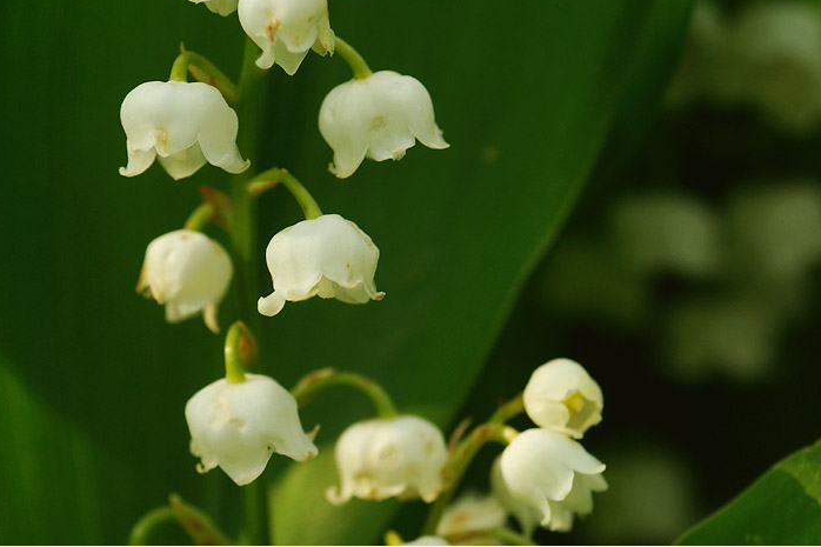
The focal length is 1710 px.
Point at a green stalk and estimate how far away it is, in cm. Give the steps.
Position in the image: (465, 461)
Edge pixels: (420, 531), (519, 395)
Size in the image = sqrt((519 - 420)^2 + (531 - 395)^2) = 168 px
Physical size ≈ 1.1 cm
Depth = focal length * physical size / size in the image = 1710 * 1.1 / 168 = 11.2 cm
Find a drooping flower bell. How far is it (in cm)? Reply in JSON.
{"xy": [245, 427], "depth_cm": 10.6}
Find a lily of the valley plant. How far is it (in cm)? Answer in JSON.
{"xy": [322, 241], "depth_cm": 10.4}
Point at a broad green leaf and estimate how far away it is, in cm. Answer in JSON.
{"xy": [819, 484], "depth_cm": 11.0}
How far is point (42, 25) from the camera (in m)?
0.123
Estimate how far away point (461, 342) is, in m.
0.132
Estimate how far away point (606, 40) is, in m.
0.132
